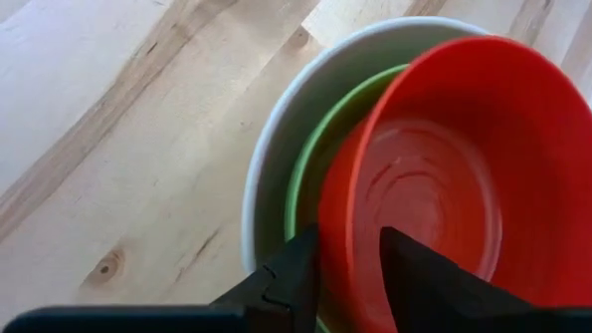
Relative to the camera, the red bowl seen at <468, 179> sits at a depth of 0.153 metres.
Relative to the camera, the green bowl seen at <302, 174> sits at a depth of 0.117 metres.
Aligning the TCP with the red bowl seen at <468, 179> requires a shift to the right.
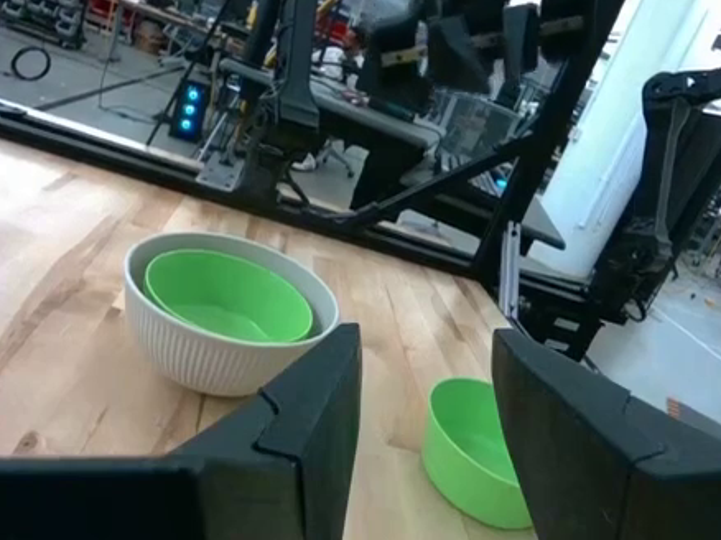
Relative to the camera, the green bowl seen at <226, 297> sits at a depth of 0.434 metres.
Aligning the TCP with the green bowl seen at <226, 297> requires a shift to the left.
